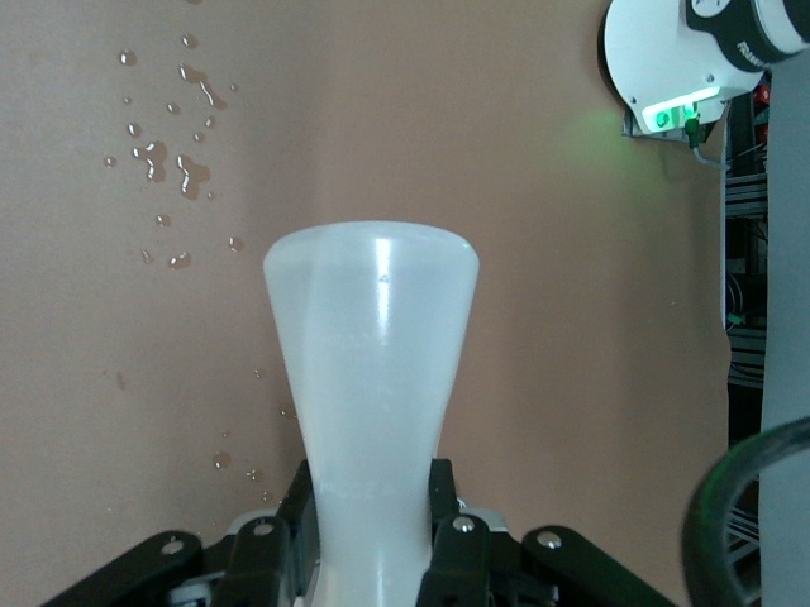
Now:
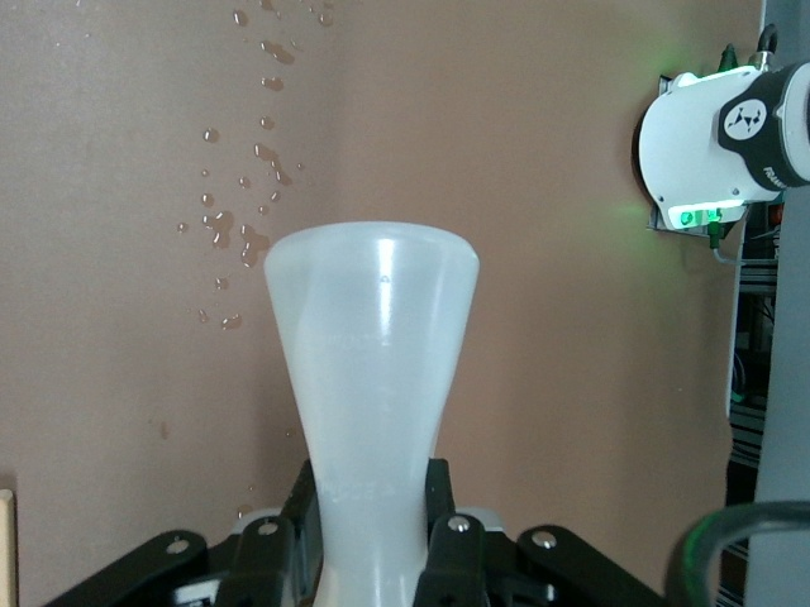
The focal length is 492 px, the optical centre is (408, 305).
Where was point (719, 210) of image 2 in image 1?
[695, 104]
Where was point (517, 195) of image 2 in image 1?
[477, 106]
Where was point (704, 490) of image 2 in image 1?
[705, 404]
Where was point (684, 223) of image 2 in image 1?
[660, 125]
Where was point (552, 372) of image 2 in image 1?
[535, 293]
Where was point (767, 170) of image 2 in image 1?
[741, 45]
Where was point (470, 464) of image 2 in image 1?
[457, 394]
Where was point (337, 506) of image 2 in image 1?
moved
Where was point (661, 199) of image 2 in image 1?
[633, 100]
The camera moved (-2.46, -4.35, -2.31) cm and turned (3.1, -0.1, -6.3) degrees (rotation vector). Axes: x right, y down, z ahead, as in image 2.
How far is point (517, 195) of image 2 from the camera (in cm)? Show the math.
Match in image 1: (477, 106)
Lens distortion: small
Corrected for the turn = (477, 106) rotated by (-3.1, 0.1, 6.3) degrees = (496, 145)
Parallax in y = 145 − 195 = -50 px
Pixels from centre = 145 − 305 = -160 px
Depth = (focal length × move down − pixels from centre × move ahead) / parallax = (492 × (-4.35) − (-160) × (-2.31)) / (-50) = (-2140.2 − 369.6) / (-50) = -2509.8 / (-50) = 50.2 cm
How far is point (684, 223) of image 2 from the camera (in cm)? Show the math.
Match in image 1: (660, 125)
Lens distortion: small
Corrected for the turn = (660, 125) rotated by (-3.1, 0.1, 6.3) degrees = (673, 183)
Parallax in y = 183 − 223 = -40 px
Pixels from centre = 183 − 305 = -122 px
Depth = (focal length × move down − pixels from centre × move ahead) / parallax = (492 × (-4.35) − (-122) × (-2.31)) / (-40) = (-2140.2 − 281.82) / (-40) = -2422.02 / (-40) = 60.6 cm
